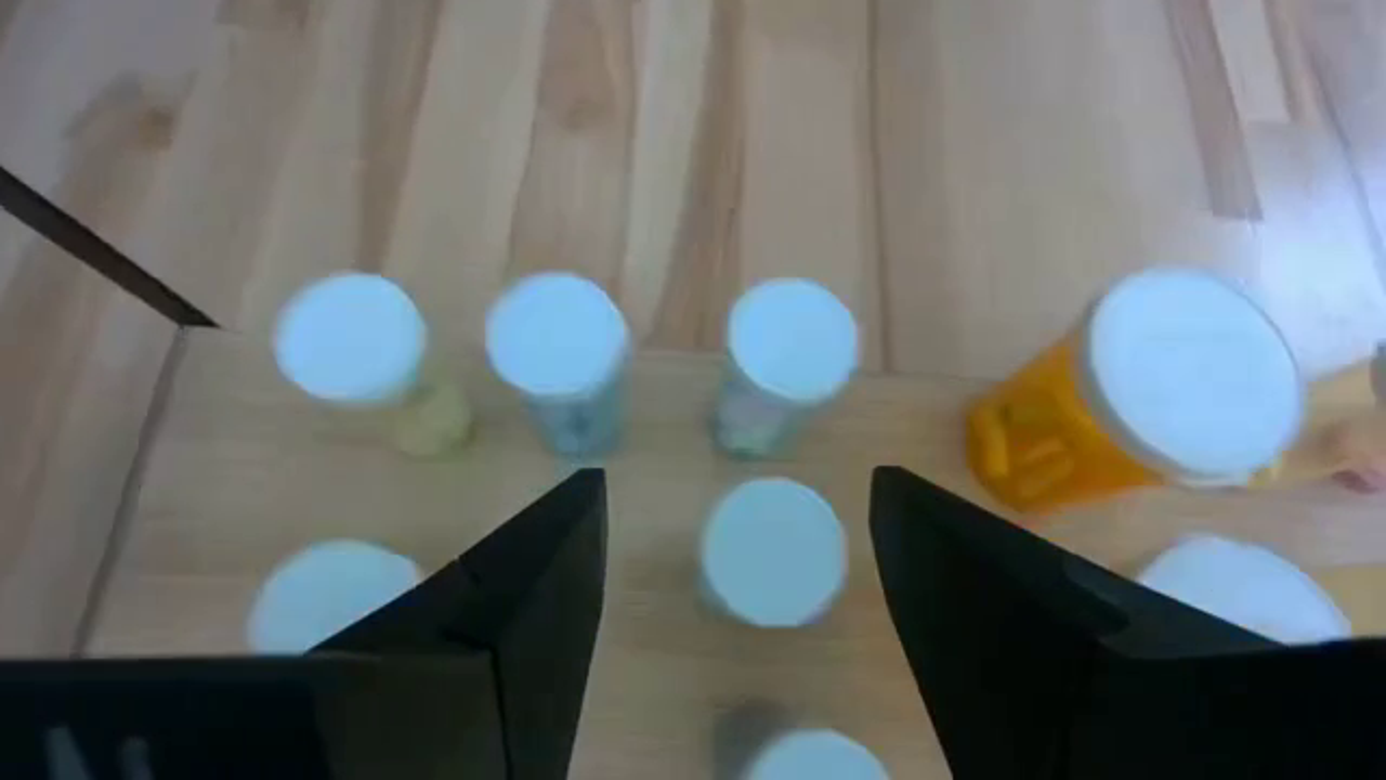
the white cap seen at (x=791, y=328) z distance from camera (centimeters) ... 14.1
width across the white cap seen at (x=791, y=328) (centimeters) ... 2.6
